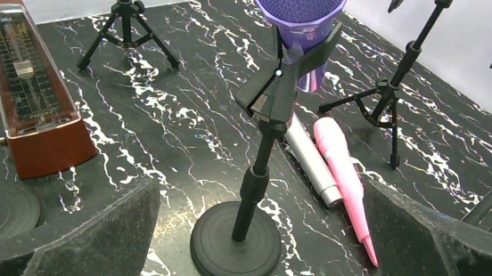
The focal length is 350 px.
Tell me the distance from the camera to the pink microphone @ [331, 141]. 531 mm.
